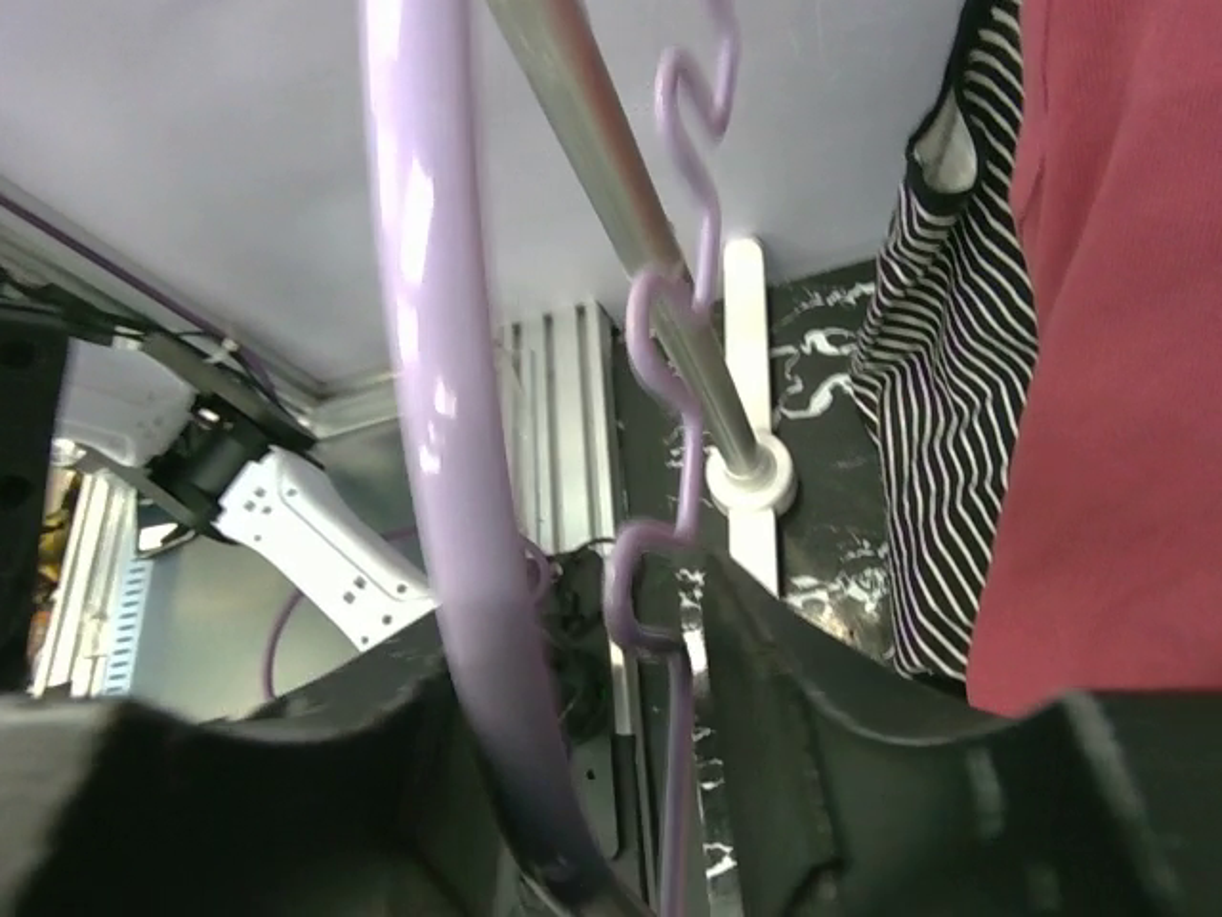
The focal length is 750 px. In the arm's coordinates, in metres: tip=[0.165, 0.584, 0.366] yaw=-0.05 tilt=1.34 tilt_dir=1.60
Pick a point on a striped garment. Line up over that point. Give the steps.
Striped garment: at (944, 358)
Where the gripper would land: (814, 739)
Gap right in the image: about 0.100 m
Gap up in the image: about 0.173 m
Image right, in the arm's axes = (cos(yaw), sin(yaw)) = (cos(-0.05), sin(-0.05)) = (0.999, -0.050)
Image up, in the arm's axes = (-sin(yaw), cos(yaw)) = (0.050, 0.999)
Move = gap right * image right + gap up * image up = 0.100 * (0.999, -0.050) + 0.173 * (0.050, 0.999) = (0.109, 0.168) m
Target = tip + move = (0.165, 0.584) + (0.109, 0.168) = (0.274, 0.752) m
Length of the move = sqrt(0.109^2 + 0.168^2) = 0.200 m
Already lined up (within 0.02 m)? 0.200 >= 0.02, so no
